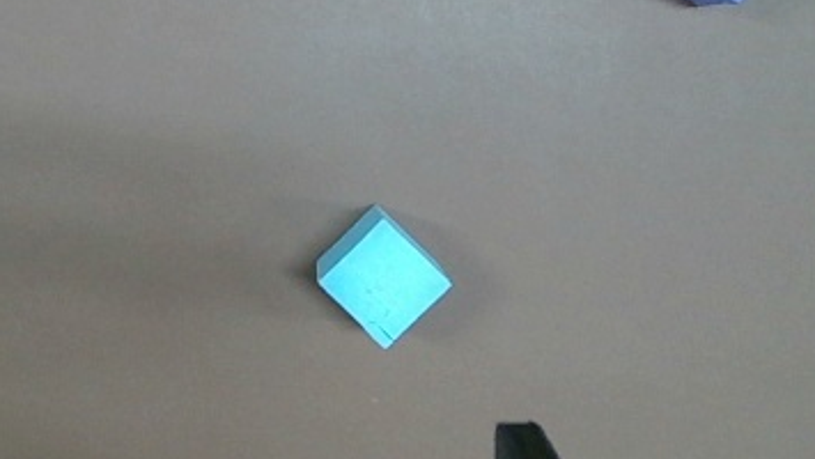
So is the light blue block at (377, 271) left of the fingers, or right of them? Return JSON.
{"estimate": "right"}
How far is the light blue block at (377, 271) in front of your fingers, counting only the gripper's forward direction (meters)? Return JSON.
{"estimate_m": 0.386}
